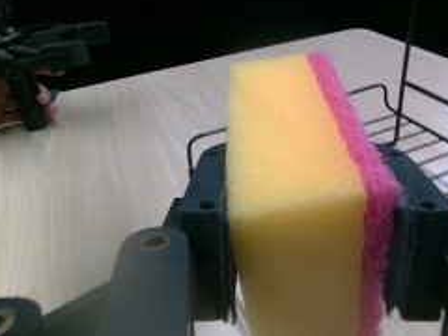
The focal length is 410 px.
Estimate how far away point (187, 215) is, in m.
0.074
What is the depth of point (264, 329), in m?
0.089
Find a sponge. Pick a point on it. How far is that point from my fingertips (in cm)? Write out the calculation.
Where the fingertips would meet: at (298, 174), depth ~ 11.2 cm
Sponge: at (312, 185), depth ~ 7.6 cm
Forward = object depth - fingertip depth = 7.6 - 11.2 = -3.6 cm
Right of the fingertips ~ 0.0 cm
Down from the fingertips ~ 0.0 cm
Distance = sqrt(forward**2 + right**2 + down**2) = sqrt((-3.6)**2 + 0.0**2 + 0.0**2) = 3.6 cm
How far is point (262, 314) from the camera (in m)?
0.086
